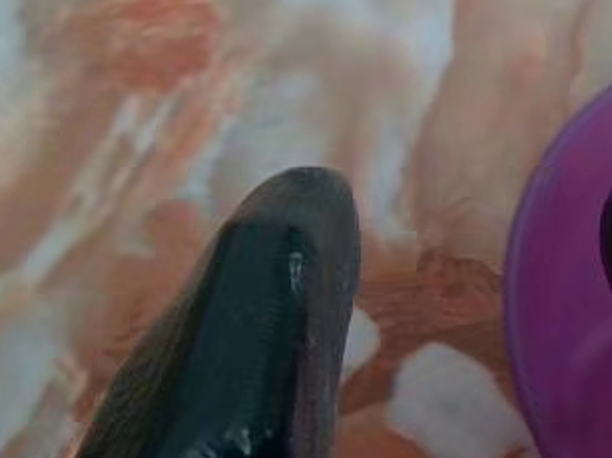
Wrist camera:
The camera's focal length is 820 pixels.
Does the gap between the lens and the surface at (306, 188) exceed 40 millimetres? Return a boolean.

true

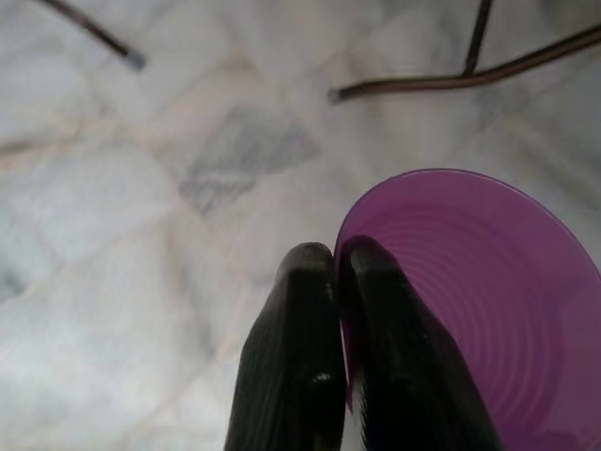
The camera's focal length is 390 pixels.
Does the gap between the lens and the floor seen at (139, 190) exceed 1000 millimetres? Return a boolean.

false

